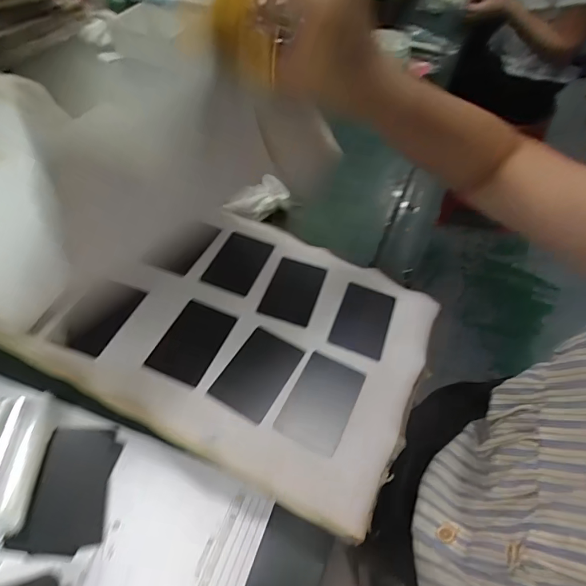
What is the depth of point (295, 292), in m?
0.435
